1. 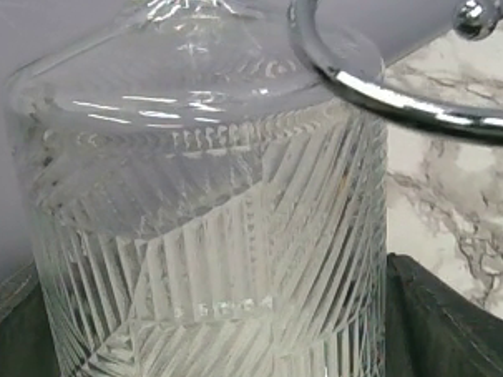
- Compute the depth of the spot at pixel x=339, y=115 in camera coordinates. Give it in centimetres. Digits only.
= 9.4
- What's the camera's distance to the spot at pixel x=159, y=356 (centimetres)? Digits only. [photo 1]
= 10.2
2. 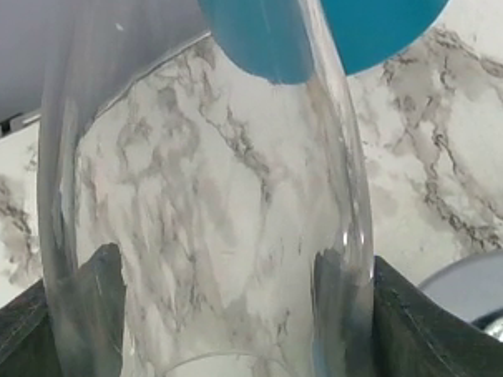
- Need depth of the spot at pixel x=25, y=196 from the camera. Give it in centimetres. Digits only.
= 44.7
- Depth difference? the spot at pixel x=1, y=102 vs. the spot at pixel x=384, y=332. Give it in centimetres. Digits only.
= 42.1
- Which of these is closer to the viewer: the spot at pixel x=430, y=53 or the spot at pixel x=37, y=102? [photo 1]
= spot at pixel x=37, y=102
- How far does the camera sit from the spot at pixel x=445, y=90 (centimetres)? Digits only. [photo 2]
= 41.1
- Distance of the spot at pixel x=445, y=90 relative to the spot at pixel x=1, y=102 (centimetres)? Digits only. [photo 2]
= 35.3
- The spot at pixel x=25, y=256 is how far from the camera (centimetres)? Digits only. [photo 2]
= 41.3
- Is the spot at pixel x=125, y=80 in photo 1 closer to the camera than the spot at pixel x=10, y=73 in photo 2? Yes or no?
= Yes.
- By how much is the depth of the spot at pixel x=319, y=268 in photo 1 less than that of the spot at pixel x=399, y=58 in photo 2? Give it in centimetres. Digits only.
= 33.6
